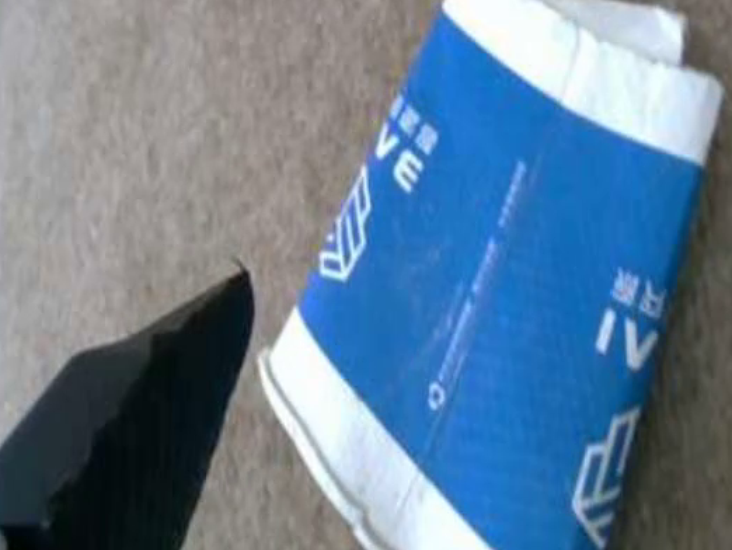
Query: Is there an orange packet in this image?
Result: No.
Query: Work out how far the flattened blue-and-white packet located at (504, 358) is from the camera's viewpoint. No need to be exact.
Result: 0.16 meters.
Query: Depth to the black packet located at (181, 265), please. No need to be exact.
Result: I can't answer that: there isn't a black packet in the photo.
